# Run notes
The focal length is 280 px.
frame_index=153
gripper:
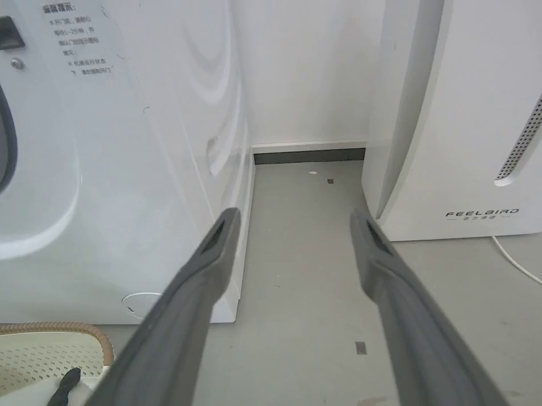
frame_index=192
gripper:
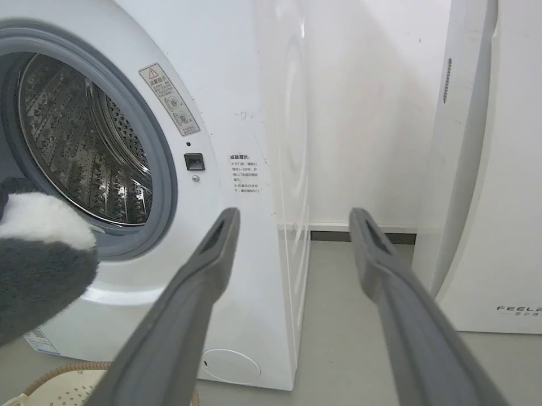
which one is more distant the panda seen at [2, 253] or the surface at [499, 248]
The surface at [499, 248] is the farther one.
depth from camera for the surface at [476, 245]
Estimated at 47.3 cm.
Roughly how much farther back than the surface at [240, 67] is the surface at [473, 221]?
Roughly 18.5 cm.
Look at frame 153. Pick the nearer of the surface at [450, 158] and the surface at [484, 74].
Pretty sure it's the surface at [484, 74].
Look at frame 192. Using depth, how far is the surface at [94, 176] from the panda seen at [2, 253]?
Around 41.5 cm, point to point.
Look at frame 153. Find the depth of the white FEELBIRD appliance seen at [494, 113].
About 36.9 cm from the camera.
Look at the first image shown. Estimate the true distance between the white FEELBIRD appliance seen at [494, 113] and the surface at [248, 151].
The distance is about 54.0 cm.
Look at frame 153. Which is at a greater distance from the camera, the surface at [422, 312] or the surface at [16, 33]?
My answer is the surface at [16, 33].
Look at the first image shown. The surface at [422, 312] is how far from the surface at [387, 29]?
I'd say 52.4 cm.
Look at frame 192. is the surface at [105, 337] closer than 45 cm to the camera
no
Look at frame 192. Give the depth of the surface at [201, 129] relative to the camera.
Somewhere near 32.8 cm.
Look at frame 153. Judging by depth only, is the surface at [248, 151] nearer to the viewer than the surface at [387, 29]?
no
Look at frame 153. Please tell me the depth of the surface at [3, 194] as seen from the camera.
About 32.9 cm.
